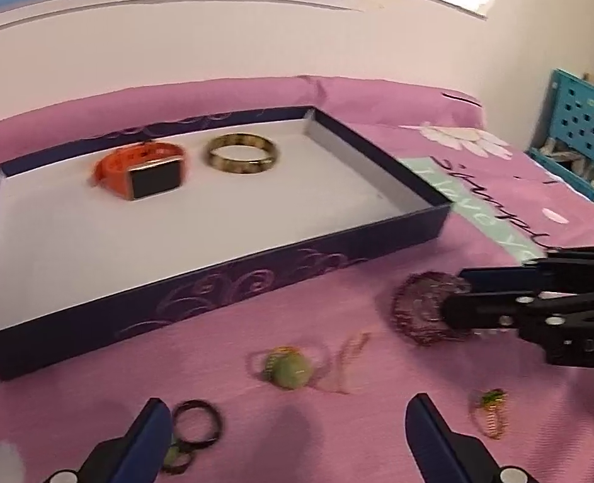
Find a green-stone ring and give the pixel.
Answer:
(285, 369)

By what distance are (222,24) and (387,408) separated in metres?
0.383

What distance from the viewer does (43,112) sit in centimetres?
29.8

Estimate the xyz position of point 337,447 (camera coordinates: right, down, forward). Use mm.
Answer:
(17, 83, 140)

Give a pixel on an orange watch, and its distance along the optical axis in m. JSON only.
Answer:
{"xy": [143, 174], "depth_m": 0.249}

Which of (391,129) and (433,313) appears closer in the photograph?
(433,313)

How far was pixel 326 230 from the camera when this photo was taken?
257 millimetres

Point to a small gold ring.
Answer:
[489, 407]

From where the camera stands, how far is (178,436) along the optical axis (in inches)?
5.28

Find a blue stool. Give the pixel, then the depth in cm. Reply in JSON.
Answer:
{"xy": [580, 114], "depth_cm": 67.7}

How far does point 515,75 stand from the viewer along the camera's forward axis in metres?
0.646

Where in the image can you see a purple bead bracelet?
[417, 306]

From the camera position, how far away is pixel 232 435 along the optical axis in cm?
13.9

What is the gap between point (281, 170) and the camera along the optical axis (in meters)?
0.314

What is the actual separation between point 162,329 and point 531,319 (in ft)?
0.562

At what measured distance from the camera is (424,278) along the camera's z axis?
219mm

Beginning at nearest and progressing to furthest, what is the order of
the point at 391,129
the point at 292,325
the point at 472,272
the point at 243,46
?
the point at 292,325
the point at 472,272
the point at 243,46
the point at 391,129

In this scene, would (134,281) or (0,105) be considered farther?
(0,105)

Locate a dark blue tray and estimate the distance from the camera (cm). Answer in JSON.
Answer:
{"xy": [222, 296], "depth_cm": 18.7}

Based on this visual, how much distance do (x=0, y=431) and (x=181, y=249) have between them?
0.142 metres

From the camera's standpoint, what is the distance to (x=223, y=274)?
7.02 inches

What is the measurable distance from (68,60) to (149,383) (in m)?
0.318

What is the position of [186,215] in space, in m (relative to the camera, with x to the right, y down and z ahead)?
(-0.073, -0.019, 0.250)
